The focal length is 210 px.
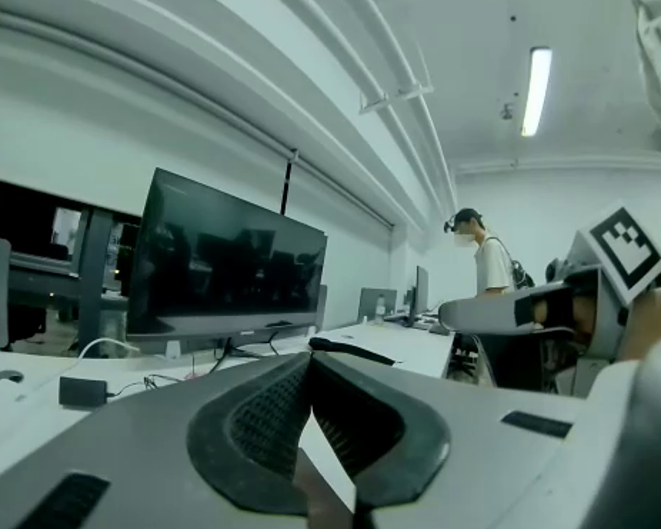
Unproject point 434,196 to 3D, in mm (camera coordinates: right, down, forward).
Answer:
(1100, -693, 2105)

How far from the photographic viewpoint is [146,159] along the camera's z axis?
57.3 centimetres

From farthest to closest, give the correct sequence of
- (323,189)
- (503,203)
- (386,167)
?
(503,203), (386,167), (323,189)

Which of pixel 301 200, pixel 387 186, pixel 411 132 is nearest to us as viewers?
pixel 301 200

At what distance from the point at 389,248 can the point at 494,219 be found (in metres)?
1.774

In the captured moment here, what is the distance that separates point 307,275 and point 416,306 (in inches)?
38.32

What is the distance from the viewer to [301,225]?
0.695m

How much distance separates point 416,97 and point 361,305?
1.266 meters

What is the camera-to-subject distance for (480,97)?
1.772 m

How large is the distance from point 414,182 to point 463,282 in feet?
5.497

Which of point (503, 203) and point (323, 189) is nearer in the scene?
point (323, 189)

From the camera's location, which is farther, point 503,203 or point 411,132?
point 503,203

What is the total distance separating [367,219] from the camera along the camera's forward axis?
2.092m

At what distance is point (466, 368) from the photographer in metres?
2.331

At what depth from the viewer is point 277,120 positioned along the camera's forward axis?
0.915 m

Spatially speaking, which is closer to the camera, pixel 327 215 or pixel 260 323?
pixel 260 323

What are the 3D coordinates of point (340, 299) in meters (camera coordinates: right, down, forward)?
(0.083, 0.284, 1.740)

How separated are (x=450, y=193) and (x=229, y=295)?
2.236 metres

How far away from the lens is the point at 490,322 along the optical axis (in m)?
0.141

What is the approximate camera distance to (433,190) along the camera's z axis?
6.586 feet

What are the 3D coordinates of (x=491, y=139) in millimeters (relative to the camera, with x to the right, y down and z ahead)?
(2283, -1672, 2378)

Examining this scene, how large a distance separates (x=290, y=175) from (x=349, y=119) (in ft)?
1.636

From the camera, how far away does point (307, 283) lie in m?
0.741
